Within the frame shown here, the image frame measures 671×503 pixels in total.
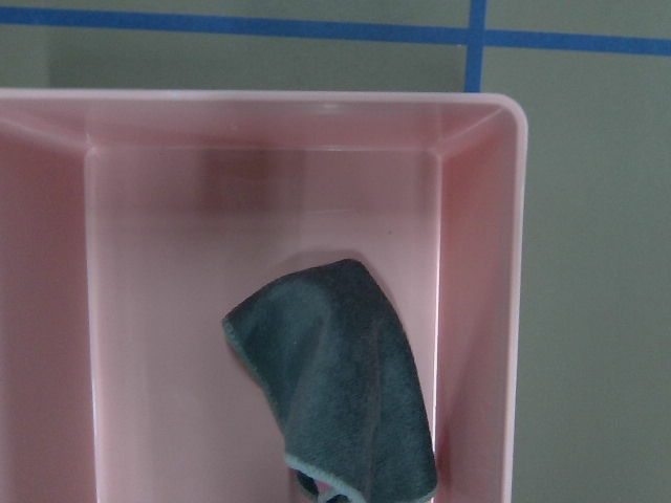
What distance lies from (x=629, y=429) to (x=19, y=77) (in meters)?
0.46

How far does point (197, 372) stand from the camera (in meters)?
0.31

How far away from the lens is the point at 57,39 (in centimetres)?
29.6

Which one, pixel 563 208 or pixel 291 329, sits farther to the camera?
pixel 563 208

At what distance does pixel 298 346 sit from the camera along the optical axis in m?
0.29

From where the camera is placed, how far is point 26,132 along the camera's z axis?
24.2cm

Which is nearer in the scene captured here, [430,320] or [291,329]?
[291,329]

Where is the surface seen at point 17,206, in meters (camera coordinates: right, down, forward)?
(-0.159, -0.021, 0.241)

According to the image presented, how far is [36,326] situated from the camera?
0.843 ft

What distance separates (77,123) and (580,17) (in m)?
0.30

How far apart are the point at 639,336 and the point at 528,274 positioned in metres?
0.09

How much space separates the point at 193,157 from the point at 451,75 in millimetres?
170

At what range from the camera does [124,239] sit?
0.999ft

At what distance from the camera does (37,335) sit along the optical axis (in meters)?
0.26

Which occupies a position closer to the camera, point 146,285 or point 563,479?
point 146,285

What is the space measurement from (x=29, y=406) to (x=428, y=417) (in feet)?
0.77

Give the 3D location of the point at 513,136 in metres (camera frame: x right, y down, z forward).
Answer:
(0.077, -0.049, 0.211)

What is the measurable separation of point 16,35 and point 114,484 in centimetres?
29.1

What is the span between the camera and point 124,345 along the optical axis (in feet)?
1.02

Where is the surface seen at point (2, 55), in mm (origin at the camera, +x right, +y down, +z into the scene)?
(-205, -120, 295)

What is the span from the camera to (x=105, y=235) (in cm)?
30.3
